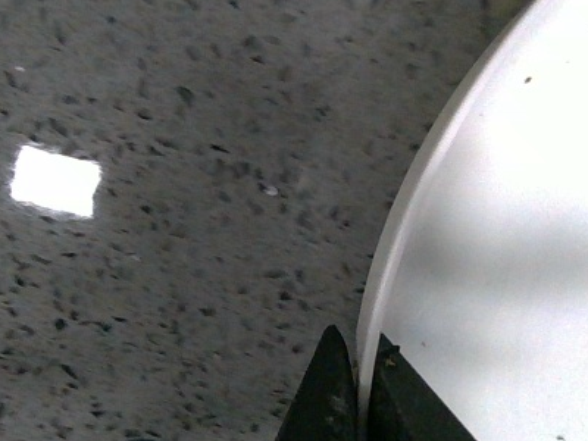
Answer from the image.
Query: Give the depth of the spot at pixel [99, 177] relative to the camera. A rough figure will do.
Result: 10 cm or so.
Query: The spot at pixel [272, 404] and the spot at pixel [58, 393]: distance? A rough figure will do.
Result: approx 4 cm
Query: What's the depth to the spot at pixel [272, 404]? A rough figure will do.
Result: The camera is 11 cm from the spot at pixel [272, 404].
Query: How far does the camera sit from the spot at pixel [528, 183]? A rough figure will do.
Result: Maybe 10 cm.
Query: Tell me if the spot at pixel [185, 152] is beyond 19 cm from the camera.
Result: No.
